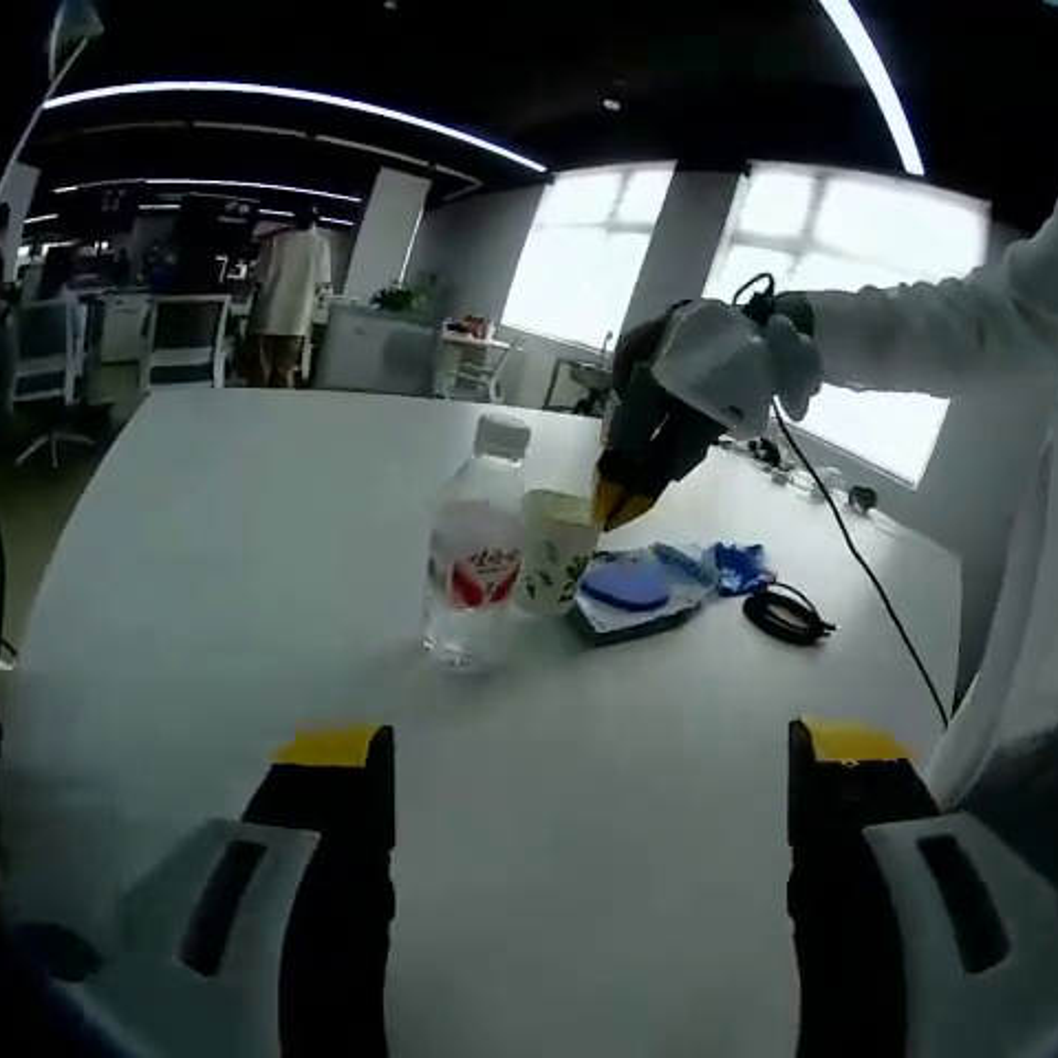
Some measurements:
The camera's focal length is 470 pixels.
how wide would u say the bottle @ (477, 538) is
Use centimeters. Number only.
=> 5.6
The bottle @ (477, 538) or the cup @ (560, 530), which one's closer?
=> bottle
